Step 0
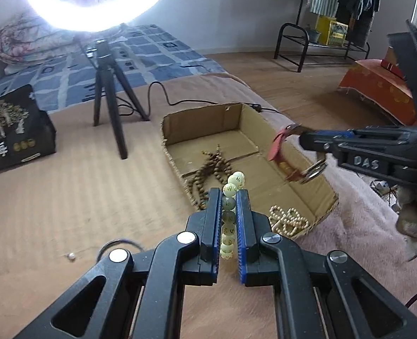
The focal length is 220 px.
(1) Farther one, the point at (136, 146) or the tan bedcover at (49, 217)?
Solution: point at (136, 146)
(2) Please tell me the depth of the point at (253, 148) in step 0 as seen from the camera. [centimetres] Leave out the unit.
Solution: 39.3
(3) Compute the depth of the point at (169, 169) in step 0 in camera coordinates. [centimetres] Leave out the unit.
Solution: 35.8
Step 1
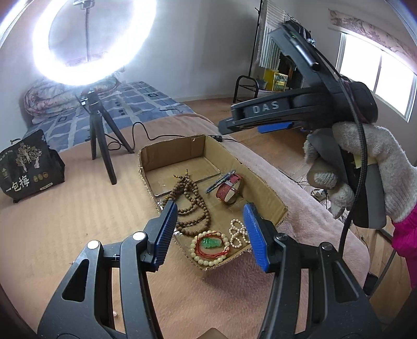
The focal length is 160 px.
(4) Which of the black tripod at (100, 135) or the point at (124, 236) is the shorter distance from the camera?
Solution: point at (124, 236)
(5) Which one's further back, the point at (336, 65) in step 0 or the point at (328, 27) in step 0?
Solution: point at (336, 65) in step 0
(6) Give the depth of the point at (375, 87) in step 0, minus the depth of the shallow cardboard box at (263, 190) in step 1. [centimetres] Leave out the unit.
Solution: 84.2
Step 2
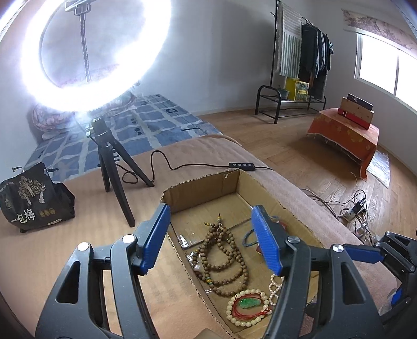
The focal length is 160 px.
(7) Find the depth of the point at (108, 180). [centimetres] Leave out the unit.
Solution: 32.8
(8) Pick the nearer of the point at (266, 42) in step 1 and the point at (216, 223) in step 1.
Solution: point at (216, 223) in step 1
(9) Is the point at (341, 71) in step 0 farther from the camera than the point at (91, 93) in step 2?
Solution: yes
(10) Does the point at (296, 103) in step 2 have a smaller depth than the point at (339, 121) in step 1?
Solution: no
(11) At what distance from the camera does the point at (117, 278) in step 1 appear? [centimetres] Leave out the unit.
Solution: 16.2
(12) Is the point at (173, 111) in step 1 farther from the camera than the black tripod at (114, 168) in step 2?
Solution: yes
